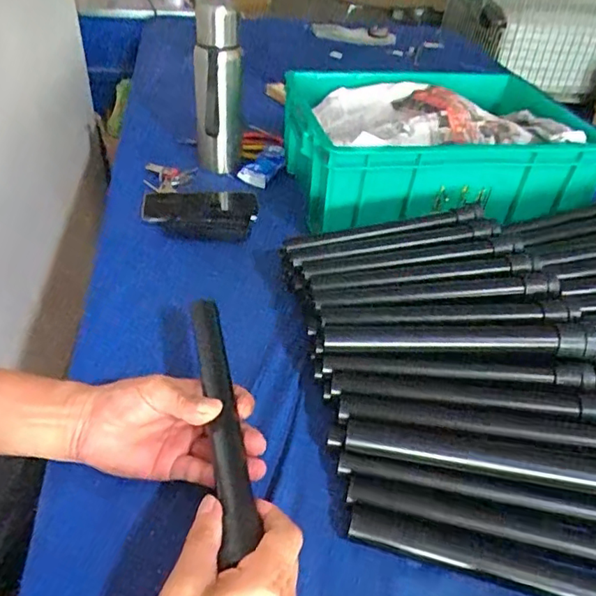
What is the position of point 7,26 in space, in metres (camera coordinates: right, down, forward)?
(-0.708, -0.661, 1.293)

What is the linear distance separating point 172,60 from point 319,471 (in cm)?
129.5

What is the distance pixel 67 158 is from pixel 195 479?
130.5 cm

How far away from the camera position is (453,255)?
0.582 meters

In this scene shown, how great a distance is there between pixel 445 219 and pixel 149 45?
3.941 ft

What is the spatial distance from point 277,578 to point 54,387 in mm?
237

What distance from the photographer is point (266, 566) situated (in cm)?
30.0

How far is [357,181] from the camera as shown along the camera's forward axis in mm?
643

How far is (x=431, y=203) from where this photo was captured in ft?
2.321

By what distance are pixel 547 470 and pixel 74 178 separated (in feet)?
4.610

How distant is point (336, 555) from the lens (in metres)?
0.388

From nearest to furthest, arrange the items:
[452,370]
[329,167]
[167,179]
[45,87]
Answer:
[452,370] → [329,167] → [167,179] → [45,87]

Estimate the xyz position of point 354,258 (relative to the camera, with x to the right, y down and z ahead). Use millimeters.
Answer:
(62, -43, 581)

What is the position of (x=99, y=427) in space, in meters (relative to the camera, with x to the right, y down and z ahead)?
(-0.154, 0.100, 0.414)

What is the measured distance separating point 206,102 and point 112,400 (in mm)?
505

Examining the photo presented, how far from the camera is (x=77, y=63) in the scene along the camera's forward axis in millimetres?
1418

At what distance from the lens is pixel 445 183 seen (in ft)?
2.273

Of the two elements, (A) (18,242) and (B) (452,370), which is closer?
(B) (452,370)

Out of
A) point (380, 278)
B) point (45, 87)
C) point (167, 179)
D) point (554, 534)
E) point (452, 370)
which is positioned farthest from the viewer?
point (45, 87)

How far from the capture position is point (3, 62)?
4.296 ft

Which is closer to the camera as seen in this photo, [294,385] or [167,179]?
[294,385]

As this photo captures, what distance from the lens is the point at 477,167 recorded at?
68.2 cm

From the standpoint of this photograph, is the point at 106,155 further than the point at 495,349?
Yes
